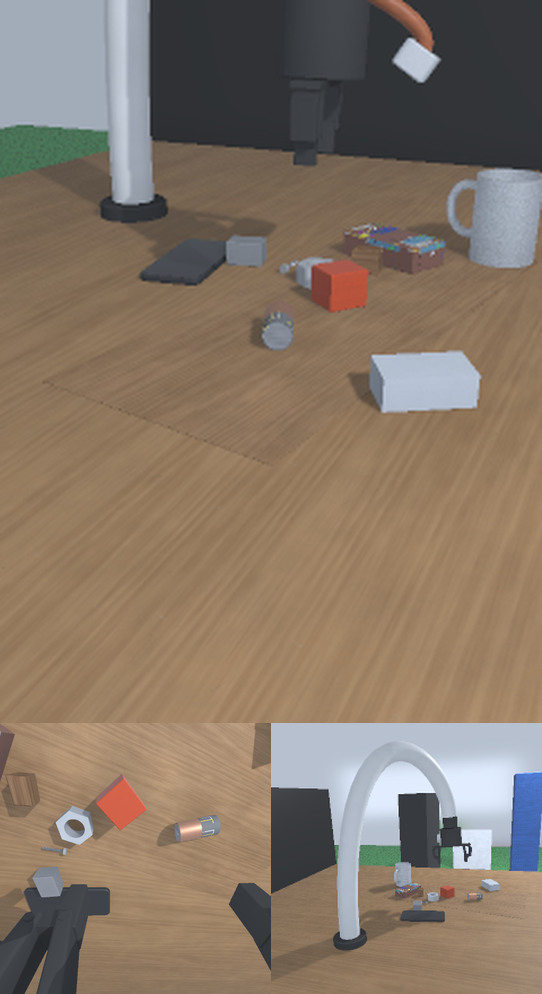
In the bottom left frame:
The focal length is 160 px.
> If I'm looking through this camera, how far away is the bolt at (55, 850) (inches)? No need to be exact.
about 9 inches
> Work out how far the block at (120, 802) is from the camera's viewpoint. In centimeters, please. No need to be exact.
about 17 centimeters
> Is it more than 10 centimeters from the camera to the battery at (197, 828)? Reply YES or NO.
YES
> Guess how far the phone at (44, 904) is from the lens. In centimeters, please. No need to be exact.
about 27 centimeters
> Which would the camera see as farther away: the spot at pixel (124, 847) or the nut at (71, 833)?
the spot at pixel (124, 847)
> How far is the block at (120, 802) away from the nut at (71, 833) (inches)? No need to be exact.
about 3 inches
